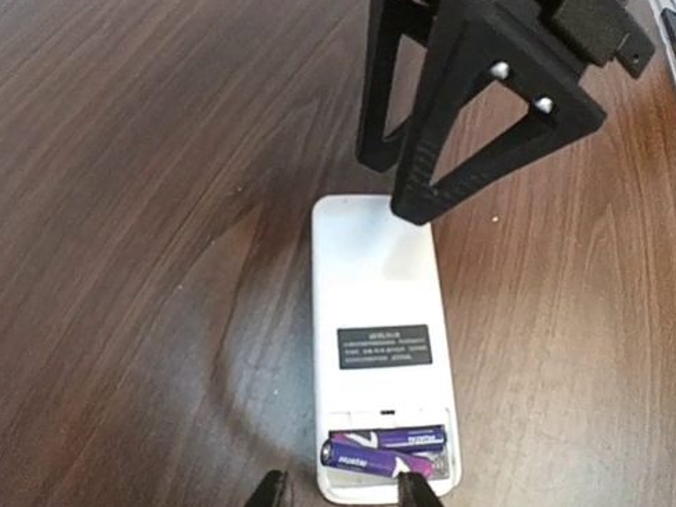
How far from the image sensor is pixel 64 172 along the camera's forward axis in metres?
0.231

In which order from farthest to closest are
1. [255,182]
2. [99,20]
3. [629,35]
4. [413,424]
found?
[99,20], [255,182], [413,424], [629,35]

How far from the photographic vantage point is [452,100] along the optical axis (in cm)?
13.0

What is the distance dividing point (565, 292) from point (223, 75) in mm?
237

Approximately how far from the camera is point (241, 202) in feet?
0.751

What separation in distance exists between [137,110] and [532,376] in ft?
0.856

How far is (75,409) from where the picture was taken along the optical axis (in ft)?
0.566

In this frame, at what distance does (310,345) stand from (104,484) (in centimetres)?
10.7

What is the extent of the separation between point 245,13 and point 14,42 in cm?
19.8

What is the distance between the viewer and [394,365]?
0.577 feet

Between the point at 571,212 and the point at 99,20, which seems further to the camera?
the point at 99,20

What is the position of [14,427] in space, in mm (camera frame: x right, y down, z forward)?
(-145, 78, 164)

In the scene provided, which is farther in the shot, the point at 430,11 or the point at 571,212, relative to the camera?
the point at 571,212

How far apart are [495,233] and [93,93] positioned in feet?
0.850

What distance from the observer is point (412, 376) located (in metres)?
0.174

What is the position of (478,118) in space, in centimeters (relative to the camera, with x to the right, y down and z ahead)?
(8.7, -8.3, 27.2)

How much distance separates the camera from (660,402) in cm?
19.0

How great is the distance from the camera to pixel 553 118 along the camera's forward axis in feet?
0.446

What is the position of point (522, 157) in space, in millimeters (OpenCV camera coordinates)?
(63, -33, 147)

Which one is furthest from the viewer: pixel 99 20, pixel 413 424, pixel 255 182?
pixel 99 20

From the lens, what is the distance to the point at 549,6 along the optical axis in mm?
110

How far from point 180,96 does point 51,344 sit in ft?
0.534

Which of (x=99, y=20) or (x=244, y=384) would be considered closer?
(x=244, y=384)
